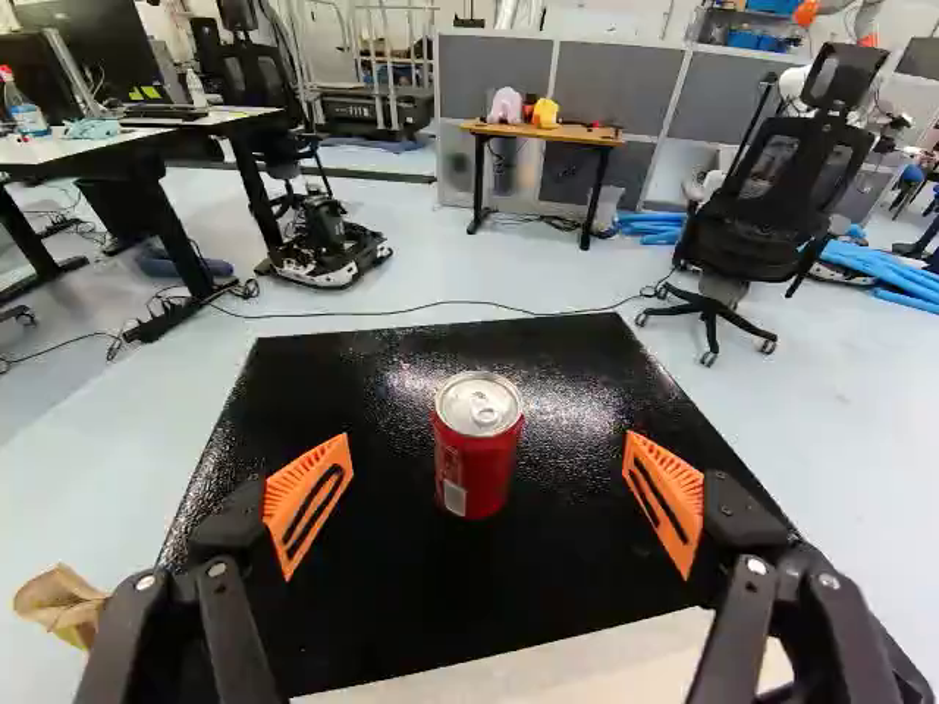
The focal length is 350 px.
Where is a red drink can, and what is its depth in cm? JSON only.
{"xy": [477, 448], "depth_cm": 20.7}
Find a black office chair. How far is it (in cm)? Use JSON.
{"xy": [778, 192], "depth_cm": 130.8}
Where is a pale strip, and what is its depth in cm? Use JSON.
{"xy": [558, 662], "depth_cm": 20.2}
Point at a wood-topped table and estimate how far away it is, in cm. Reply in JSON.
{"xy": [550, 132], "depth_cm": 215.5}
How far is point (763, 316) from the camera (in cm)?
202.0
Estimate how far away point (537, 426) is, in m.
0.33
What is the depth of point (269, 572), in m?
0.12
